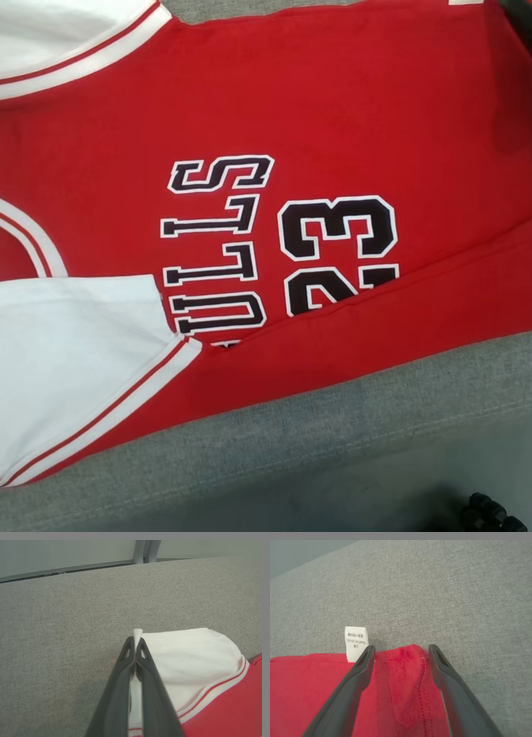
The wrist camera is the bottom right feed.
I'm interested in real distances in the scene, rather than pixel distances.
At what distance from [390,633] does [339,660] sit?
0.195 ft

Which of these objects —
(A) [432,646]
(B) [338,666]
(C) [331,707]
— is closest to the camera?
(C) [331,707]

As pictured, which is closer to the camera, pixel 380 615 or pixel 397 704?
pixel 397 704

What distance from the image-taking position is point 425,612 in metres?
0.131

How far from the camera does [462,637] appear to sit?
0.379 ft

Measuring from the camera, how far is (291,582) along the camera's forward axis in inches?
8.63

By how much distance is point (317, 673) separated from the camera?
139 millimetres

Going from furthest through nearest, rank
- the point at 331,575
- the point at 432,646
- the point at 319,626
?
the point at 331,575
the point at 319,626
the point at 432,646

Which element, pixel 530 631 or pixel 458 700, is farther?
pixel 530 631

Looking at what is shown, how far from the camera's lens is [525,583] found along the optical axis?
0.117 m

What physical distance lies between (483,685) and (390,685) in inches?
2.84

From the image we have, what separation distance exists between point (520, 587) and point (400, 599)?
0.108 metres

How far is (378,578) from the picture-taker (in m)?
0.161

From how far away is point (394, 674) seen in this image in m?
0.117

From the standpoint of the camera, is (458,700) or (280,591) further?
(280,591)

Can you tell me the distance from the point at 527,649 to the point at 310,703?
0.197 meters

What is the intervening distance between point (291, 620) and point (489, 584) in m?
0.241

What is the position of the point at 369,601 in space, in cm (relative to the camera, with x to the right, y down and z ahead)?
(-3.6, -4.2, 15.2)

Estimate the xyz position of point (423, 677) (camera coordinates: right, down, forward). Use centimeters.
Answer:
(1.9, 3.1, 11.0)

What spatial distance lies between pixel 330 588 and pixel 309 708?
14.8cm

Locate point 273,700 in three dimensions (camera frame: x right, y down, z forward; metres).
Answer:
(-0.145, 0.070, 0.143)

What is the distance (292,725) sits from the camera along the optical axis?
0.128m

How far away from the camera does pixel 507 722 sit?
0.092 metres
